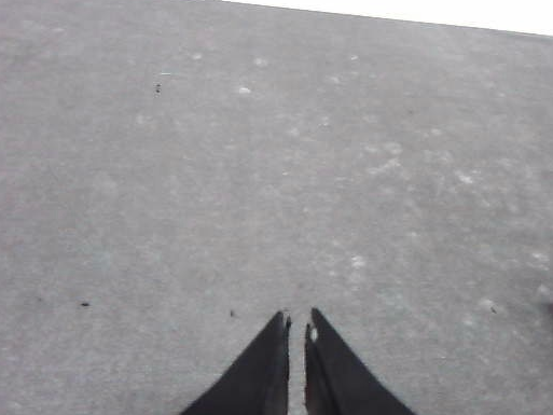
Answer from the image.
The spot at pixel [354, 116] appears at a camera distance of 45.3 centimeters.
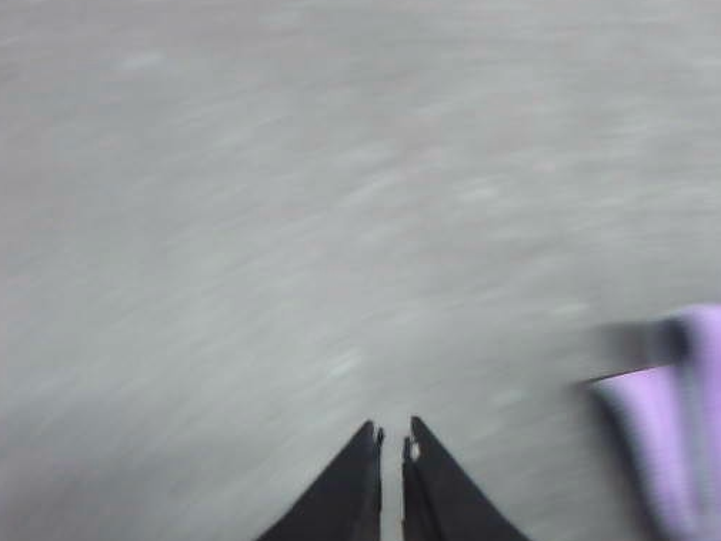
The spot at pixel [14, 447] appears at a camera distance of 25.8 centimeters.
